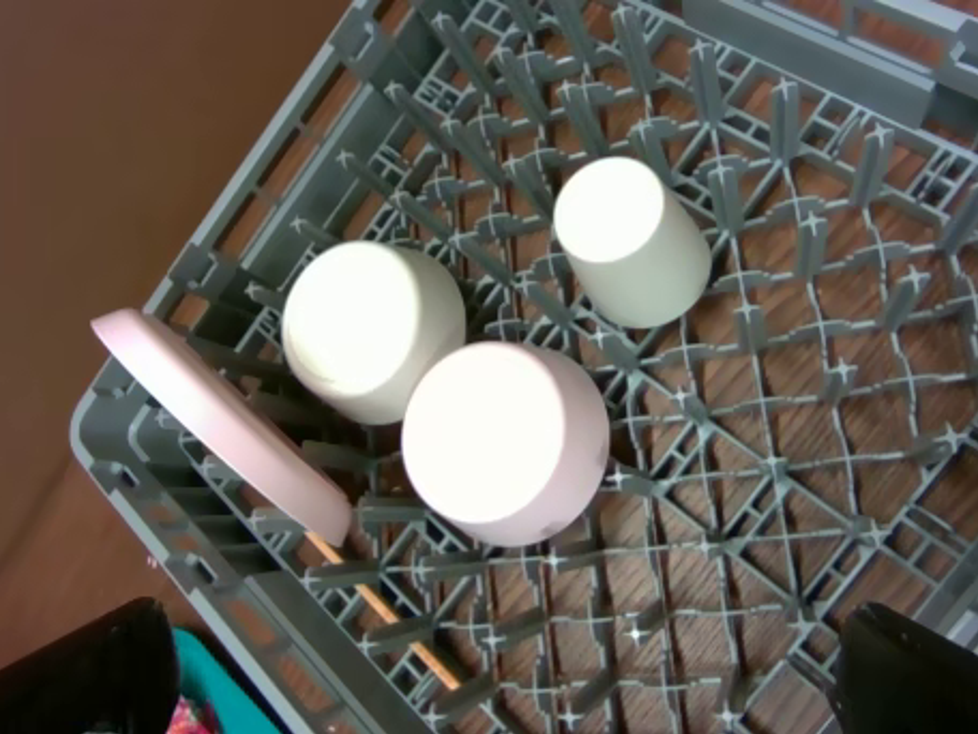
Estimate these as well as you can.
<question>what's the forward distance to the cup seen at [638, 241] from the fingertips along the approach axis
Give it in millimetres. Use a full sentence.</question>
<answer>Counting only the direction the gripper points, the cup seen at [638, 241] is ahead of the jaw tips by 264 millimetres.</answer>
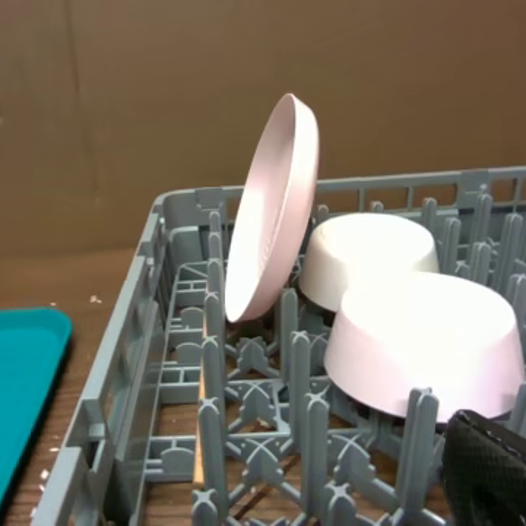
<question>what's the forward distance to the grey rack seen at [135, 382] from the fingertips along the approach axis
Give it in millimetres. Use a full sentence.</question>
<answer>Counting only the direction the gripper points, the grey rack seen at [135, 382] is ahead of the jaw tips by 166 millimetres.</answer>
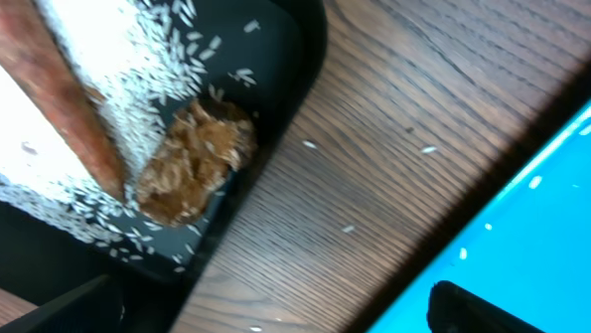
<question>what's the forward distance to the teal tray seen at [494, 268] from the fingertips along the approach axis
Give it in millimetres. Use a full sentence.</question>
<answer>Counting only the direction the gripper points, the teal tray seen at [494, 268] is ahead of the jaw tips by 60 millimetres.</answer>
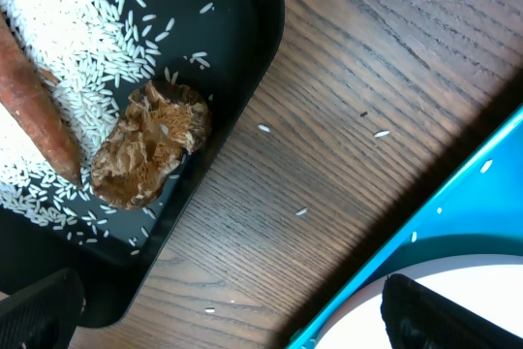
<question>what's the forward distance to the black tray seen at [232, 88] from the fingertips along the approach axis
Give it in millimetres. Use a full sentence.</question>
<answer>Counting only the direction the gripper points, the black tray seen at [232, 88] is ahead of the jaw tips by 79 millimetres.</answer>
